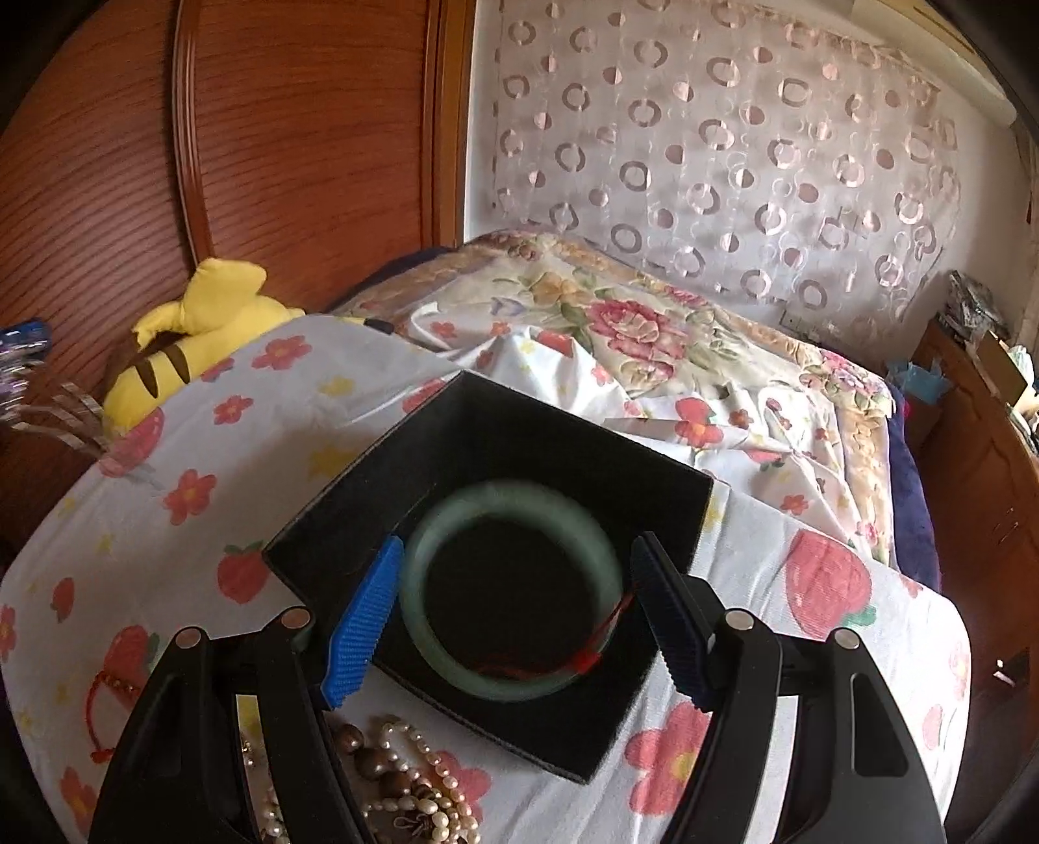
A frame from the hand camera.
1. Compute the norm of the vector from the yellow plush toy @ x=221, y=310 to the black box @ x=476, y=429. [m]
I get 0.542 m.
